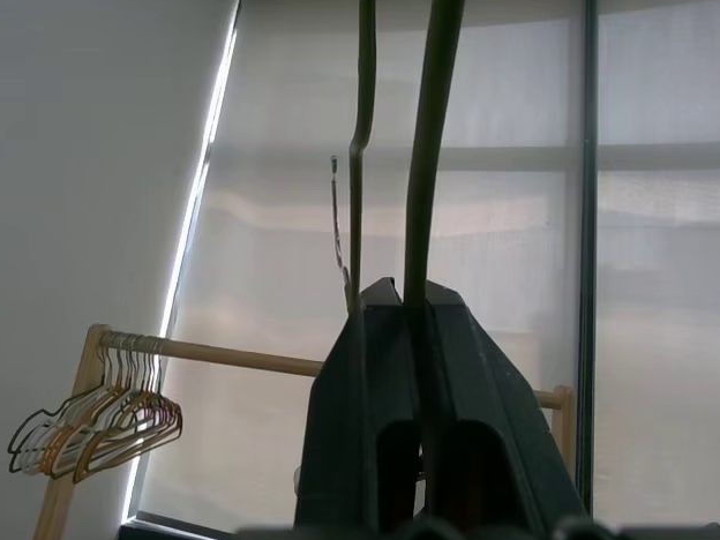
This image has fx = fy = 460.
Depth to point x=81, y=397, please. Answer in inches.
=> 27.0 in
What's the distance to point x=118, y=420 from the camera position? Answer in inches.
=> 26.4 in
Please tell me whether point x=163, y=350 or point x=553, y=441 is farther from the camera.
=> point x=163, y=350
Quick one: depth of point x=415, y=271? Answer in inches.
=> 3.1 in
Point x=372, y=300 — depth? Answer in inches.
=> 3.2 in
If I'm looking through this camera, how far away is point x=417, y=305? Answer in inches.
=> 3.1 in
